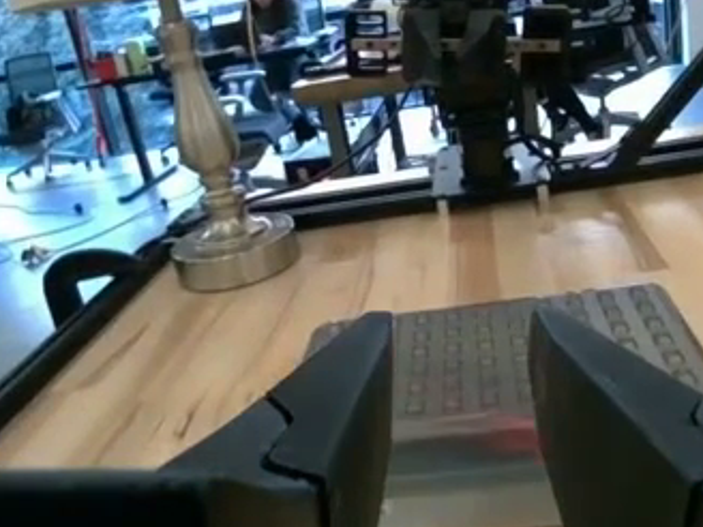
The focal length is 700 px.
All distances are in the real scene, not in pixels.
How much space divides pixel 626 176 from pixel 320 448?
73.1cm

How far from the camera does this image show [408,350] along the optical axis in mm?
369

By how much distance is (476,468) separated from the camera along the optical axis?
0.303m

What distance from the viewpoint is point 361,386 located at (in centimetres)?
7.9

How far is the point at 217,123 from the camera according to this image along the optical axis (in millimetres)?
663

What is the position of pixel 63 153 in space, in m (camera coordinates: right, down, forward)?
(-1.939, -0.752, 4.797)

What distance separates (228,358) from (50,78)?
15.468 ft

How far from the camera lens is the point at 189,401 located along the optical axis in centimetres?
49.6

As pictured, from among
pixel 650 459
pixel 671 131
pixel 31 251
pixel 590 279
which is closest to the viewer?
pixel 650 459

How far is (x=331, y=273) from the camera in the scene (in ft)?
2.161

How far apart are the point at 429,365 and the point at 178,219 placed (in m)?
0.539

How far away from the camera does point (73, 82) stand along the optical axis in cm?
468.8

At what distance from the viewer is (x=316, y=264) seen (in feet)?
2.245

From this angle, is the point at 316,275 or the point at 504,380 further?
the point at 316,275

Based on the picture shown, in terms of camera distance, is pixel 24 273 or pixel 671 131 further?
pixel 24 273

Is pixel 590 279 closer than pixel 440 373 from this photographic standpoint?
No

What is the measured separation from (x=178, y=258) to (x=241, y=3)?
365.0 centimetres

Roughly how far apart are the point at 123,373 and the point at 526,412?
35.9 centimetres

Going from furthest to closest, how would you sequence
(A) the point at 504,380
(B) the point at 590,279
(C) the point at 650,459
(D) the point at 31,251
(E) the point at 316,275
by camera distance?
1. (D) the point at 31,251
2. (E) the point at 316,275
3. (B) the point at 590,279
4. (A) the point at 504,380
5. (C) the point at 650,459

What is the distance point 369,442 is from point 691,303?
453 millimetres

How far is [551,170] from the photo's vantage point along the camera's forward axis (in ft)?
2.420

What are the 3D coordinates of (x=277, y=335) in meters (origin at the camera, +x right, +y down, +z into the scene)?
(-0.057, 0.056, 0.562)

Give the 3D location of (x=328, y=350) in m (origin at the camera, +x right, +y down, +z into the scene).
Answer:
(-0.003, 0.011, 0.091)
